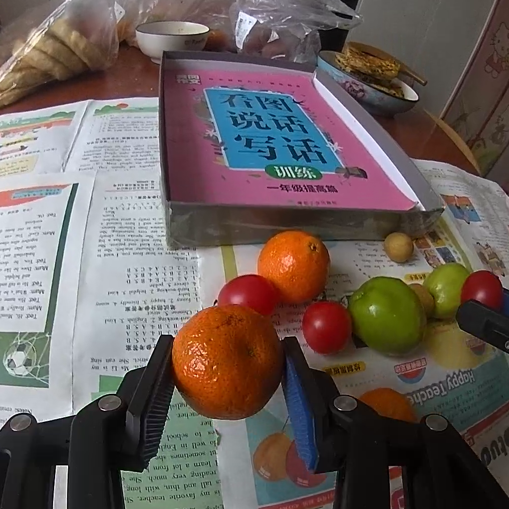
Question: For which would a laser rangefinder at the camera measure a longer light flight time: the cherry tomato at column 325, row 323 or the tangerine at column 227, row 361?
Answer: the cherry tomato

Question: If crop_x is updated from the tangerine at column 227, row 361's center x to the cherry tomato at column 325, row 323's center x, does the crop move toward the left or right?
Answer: right

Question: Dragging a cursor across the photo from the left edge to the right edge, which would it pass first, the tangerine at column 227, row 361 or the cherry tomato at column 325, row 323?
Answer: the tangerine

